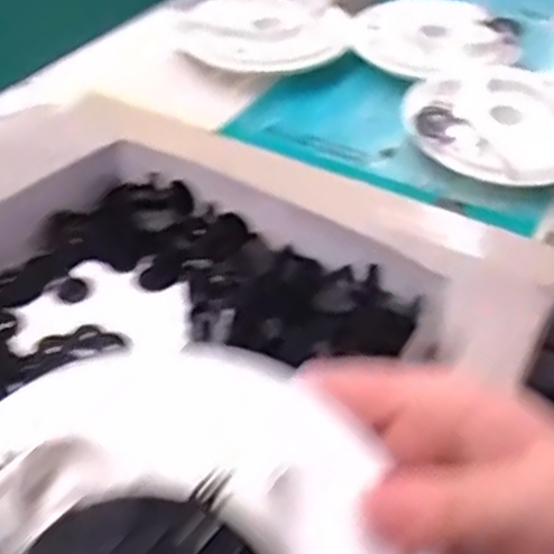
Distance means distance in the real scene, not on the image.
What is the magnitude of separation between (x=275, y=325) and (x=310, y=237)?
0.060 meters

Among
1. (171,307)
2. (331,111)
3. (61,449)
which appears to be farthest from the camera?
(331,111)

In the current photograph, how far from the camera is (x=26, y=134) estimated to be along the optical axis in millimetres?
523

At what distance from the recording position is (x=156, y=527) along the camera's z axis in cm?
17.8

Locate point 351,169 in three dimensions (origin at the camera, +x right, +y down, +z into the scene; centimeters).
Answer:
(4.7, -6.7, 50.2)

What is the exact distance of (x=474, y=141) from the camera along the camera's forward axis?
18.60 inches

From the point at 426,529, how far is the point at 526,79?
1.343 ft

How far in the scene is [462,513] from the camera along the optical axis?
0.625 ft

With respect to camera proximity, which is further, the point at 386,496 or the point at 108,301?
the point at 108,301

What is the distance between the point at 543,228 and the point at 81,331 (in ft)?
0.857

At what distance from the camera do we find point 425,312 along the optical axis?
37.9cm

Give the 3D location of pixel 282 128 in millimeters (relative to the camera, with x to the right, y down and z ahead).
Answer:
(3, -98, 531)

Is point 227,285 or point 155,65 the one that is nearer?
point 227,285

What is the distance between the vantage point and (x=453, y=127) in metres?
0.479

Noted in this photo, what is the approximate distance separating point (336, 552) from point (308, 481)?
17 mm

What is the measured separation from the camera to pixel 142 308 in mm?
404

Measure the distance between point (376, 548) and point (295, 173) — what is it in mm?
332

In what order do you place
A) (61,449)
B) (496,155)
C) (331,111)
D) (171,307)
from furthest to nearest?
1. (331,111)
2. (496,155)
3. (171,307)
4. (61,449)

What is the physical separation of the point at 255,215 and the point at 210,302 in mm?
53

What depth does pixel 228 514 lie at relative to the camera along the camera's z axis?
190mm

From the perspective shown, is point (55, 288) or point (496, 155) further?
point (496, 155)

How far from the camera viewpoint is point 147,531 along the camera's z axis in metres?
0.178

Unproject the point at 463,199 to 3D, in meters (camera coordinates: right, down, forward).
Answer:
(0.112, -0.047, 0.476)
